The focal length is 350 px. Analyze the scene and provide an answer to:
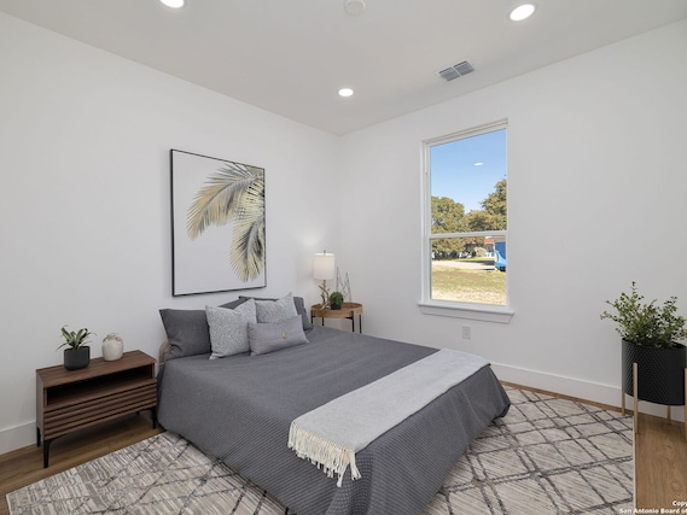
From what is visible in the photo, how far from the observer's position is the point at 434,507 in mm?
1737

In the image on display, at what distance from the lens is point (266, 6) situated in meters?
2.24

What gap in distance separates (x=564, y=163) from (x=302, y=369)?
2.76 metres

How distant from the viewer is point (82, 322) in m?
2.52

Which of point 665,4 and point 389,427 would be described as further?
point 665,4

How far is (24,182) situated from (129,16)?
51.6 inches

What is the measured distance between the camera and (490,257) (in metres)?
3.55

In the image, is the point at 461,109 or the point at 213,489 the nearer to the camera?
the point at 213,489

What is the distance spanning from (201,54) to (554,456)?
376cm

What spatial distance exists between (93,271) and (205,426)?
1445 mm

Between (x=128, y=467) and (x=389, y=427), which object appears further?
(x=128, y=467)

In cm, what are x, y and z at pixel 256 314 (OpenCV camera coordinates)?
(-78, 51, 310)

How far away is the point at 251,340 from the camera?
2819 mm

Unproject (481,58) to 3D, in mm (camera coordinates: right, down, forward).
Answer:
(1133, -1645, 2903)

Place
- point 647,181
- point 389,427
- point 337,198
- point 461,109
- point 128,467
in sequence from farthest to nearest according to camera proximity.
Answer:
point 337,198
point 461,109
point 647,181
point 128,467
point 389,427

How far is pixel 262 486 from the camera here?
5.76 feet

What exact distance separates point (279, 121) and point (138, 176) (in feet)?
5.67

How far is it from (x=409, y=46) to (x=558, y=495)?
3.04 m

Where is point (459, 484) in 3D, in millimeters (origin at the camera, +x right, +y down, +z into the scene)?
(627, 1233, 1906)

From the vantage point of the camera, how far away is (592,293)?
2.91m

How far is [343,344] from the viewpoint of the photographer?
302cm

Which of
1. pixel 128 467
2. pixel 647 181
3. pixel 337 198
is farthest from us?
pixel 337 198

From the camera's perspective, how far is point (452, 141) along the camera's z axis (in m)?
3.81
